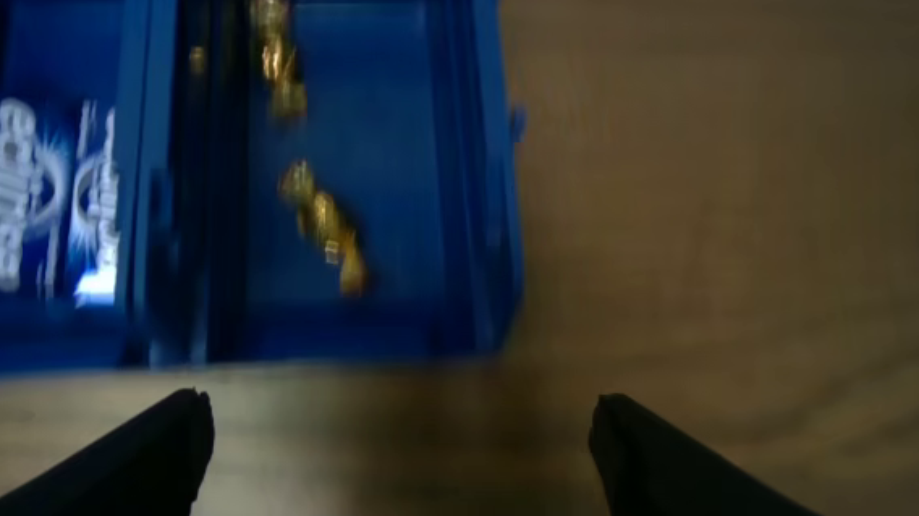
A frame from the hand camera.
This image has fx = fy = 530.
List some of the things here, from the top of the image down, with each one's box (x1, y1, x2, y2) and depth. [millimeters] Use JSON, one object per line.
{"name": "blue eclipse gum pack", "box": [66, 100, 120, 306], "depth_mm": 186}
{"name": "gold wrapped candy", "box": [278, 160, 367, 296], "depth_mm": 214}

